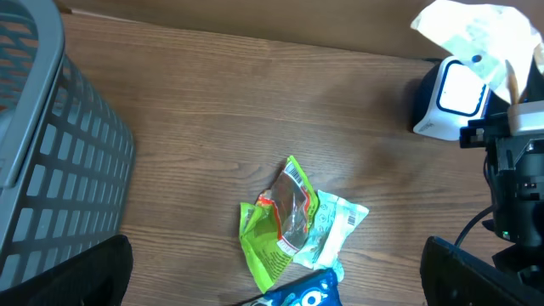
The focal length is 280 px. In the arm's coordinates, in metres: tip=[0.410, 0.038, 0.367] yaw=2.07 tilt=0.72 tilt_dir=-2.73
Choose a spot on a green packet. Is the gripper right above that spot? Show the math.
Green packet: pixel (276, 220)
Spot straight below the gripper: (255, 233)
Offset right in the picture: about 0.031 m
Offset up in the picture: about 0.019 m
Picture right, in the arm's axes = (cos(yaw), sin(yaw)) = (cos(2.07), sin(2.07)) = (-0.479, 0.878)
Picture up, in the arm's axes = (-sin(yaw), cos(yaw)) = (-0.878, -0.479)
Move = offset right * picture right + offset up * picture up = 0.031 * (-0.479, 0.878) + 0.019 * (-0.878, -0.479) = (-0.032, 0.018) m
Goal = tip + move = (0.410, 0.038) + (-0.032, 0.018) = (0.378, 0.056) m
Length of the move = sqrt((-0.032)^2 + 0.018^2) = 0.037 m
Lined up (within 0.02 m)? 0.037 >= 0.02, so no
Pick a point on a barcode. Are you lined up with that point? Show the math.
Barcode: pixel (352, 212)
Spot straight below the gripper: (255, 233)
Offset right in the picture: about 0.153 m
Offset up in the picture: about 0.034 m
Picture right, in the arm's axes = (cos(yaw), sin(yaw)) = (cos(2.07), sin(2.07)) = (-0.479, 0.878)
Picture up, in the arm's axes = (-sin(yaw), cos(yaw)) = (-0.878, -0.479)
Move = offset right * picture right + offset up * picture up = 0.153 * (-0.479, 0.878) + 0.034 * (-0.878, -0.479) = (-0.103, 0.118) m
Goal = tip + move = (0.410, 0.038) + (-0.103, 0.118) = (0.307, 0.156) m
Length of the move = sqrt((-0.103)^2 + 0.118^2) = 0.157 m
Lined up (within 0.02 m)? 0.157 >= 0.02, so no
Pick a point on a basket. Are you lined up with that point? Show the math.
Basket: pixel (66, 144)
Spot straight below the gripper: (255, 233)
Offset right in the picture: about -0.191 m
Offset up in the picture: about 0.085 m
Picture right, in the arm's axes = (cos(yaw), sin(yaw)) = (cos(2.07), sin(2.07)) = (-0.479, 0.878)
Picture up, in the arm's axes = (-sin(yaw), cos(yaw)) = (-0.878, -0.479)
Move = offset right * picture right + offset up * picture up = -0.191 * (-0.479, 0.878) + 0.085 * (-0.878, -0.479) = (0.017, -0.208) m
Goal = tip + move = (0.410, 0.038) + (0.017, -0.208) = (0.427, -0.170) m
Length of the move = sqrt(0.017^2 + (-0.208)^2) = 0.209 m
Lined up (within 0.02 m)? 0.209 >= 0.02, so no
